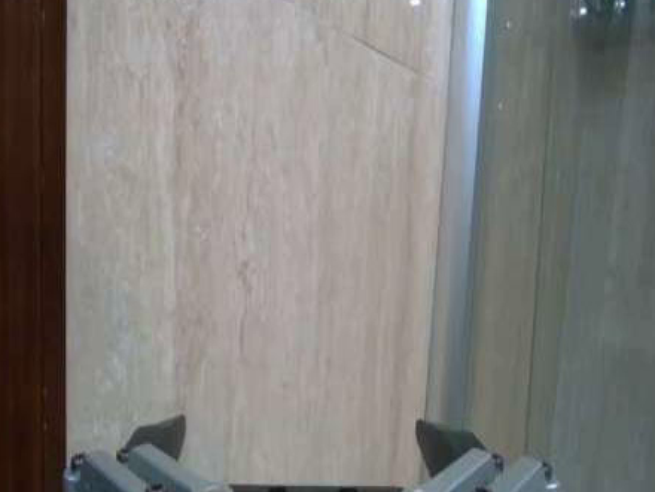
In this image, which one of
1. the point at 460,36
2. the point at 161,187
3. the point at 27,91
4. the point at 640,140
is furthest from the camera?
the point at 460,36

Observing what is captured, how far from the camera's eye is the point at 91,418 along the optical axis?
27.2 centimetres

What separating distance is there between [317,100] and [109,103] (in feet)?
0.623

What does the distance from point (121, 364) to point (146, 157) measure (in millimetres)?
98

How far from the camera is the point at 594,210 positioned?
1.824ft

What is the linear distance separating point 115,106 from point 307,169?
17.5cm

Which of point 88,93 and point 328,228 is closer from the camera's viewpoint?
point 88,93

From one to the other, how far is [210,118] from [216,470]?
19.4 cm

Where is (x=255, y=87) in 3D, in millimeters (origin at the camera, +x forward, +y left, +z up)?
(358, 55, 88)

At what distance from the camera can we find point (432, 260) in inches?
24.25

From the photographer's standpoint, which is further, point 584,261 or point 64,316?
point 584,261

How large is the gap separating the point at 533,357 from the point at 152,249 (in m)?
0.465

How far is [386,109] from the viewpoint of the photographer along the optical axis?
1.659ft

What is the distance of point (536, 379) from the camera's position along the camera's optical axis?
58.5 cm

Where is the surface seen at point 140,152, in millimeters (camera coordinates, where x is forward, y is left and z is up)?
(288, 115, 43)

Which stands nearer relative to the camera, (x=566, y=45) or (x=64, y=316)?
(x=64, y=316)

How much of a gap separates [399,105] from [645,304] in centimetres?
29.6

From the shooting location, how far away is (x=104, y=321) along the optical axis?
0.904 feet

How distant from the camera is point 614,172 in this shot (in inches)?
21.51

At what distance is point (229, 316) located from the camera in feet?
1.158

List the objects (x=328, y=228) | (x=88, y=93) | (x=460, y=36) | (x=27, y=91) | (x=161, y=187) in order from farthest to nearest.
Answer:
(x=460, y=36), (x=328, y=228), (x=161, y=187), (x=88, y=93), (x=27, y=91)

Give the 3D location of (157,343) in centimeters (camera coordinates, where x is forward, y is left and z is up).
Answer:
(30.4, 11.2, -4.8)

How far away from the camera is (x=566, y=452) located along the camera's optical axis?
56.5 centimetres
